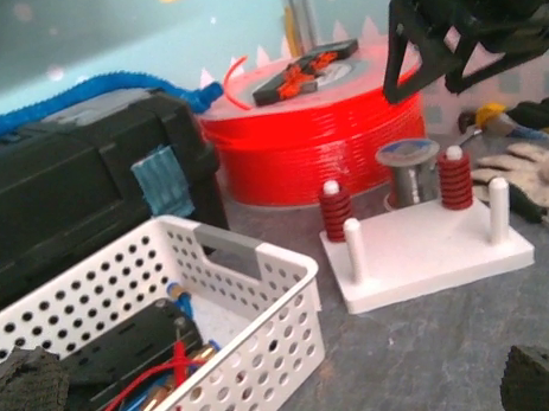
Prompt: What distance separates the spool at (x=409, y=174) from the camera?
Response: 0.487 meters

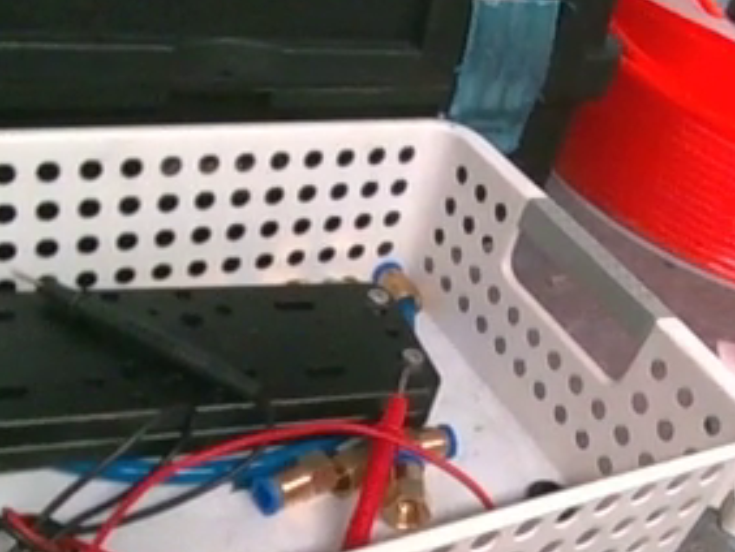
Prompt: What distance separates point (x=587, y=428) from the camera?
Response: 0.393 meters

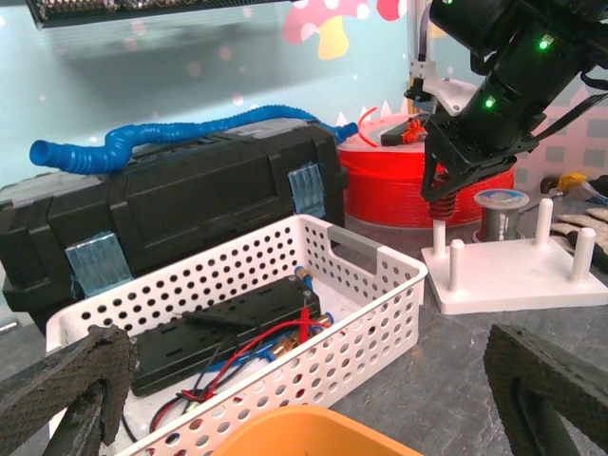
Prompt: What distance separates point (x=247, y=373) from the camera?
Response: 0.362 meters

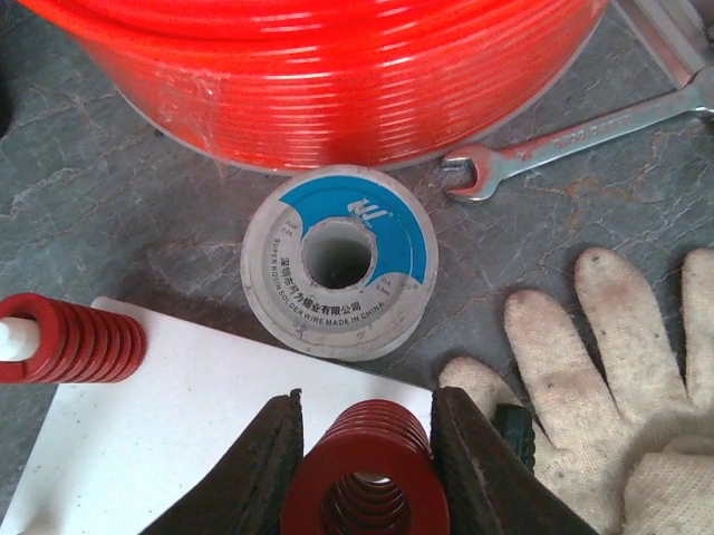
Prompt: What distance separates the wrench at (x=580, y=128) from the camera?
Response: 0.204 meters

